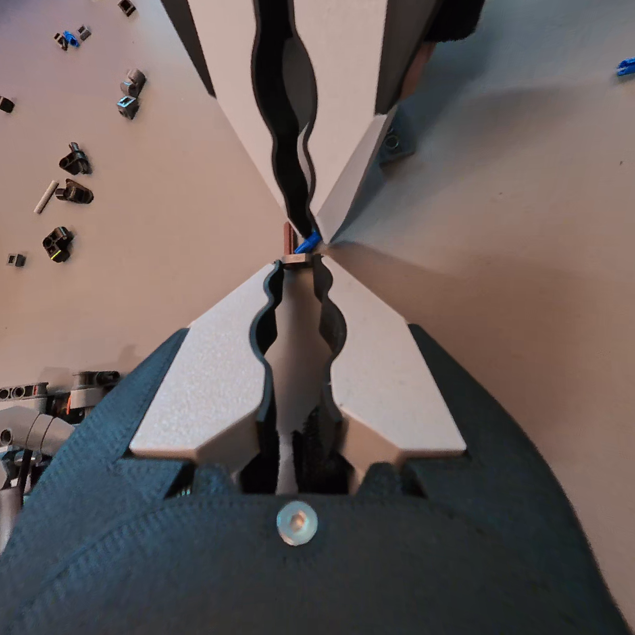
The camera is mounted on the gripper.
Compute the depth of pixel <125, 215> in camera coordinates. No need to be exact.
Roughly 18 cm
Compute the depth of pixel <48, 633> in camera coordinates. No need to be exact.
Roughly 4 cm
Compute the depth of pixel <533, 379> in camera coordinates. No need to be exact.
Roughly 13 cm
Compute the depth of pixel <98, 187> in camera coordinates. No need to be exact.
Roughly 19 cm
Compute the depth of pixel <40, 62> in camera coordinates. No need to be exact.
Roughly 21 cm
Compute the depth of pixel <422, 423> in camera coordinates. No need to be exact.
Roughly 7 cm
